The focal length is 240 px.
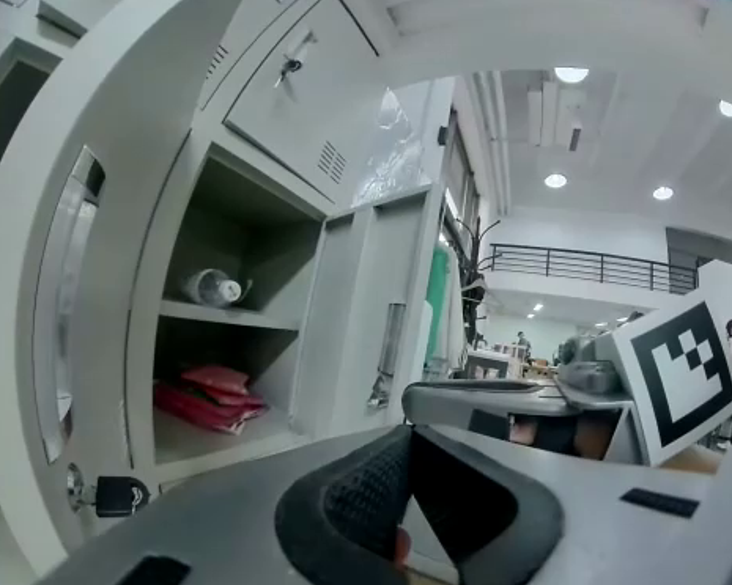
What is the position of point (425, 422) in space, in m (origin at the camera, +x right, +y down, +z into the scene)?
(0.032, 0.074, 0.120)

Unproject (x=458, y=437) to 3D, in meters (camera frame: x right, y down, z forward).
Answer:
(0.038, 0.062, 0.085)

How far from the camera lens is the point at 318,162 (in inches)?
16.40

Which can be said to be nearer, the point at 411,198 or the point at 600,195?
the point at 411,198

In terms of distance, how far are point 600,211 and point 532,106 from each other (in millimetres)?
3576

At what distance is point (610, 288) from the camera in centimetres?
382.7

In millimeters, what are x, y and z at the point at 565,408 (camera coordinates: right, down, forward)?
(89, 53, 77)

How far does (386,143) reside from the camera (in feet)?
2.35

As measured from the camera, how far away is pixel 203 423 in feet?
1.15

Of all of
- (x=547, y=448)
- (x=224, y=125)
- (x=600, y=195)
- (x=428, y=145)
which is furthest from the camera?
(x=600, y=195)

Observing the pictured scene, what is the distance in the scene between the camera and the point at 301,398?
424mm

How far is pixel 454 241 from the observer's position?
3.82 meters

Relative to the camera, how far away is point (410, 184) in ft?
2.93

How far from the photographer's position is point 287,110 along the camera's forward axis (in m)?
0.34

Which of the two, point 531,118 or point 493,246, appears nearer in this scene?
point 531,118

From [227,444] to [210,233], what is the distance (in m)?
0.50

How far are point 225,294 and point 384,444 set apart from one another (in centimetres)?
34.1

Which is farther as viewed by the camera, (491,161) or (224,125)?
(491,161)

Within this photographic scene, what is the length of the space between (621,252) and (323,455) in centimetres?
715.2

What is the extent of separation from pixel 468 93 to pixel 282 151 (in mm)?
4220

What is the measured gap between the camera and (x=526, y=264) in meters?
5.19

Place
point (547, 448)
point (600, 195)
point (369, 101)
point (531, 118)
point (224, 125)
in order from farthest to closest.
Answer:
point (600, 195) > point (531, 118) > point (369, 101) > point (224, 125) > point (547, 448)

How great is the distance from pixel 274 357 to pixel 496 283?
5.98m
